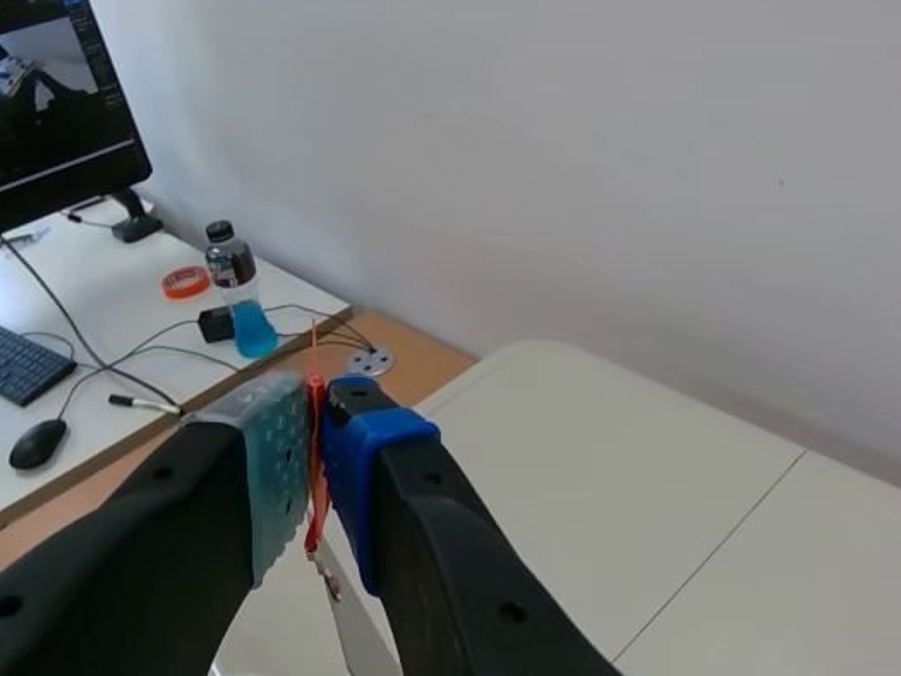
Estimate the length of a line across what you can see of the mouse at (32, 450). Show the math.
Physical size ~ 9.5 cm
Edges: (15, 468), (63, 420)
Size in the image = sqrt((63 - 15)**2 + (468 - 420)**2) = 68 px
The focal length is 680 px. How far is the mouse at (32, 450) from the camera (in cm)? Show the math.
Distance = focal length * physical size / size in the image = 680 * 9.5 / 68 = 95.0 cm
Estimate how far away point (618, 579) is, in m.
0.458
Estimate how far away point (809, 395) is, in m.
0.638
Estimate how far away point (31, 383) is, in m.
1.112
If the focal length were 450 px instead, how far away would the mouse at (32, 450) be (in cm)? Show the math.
Distance = focal length * physical size / size in the image = 450 * 9.5 / 68 = 62.9 cm
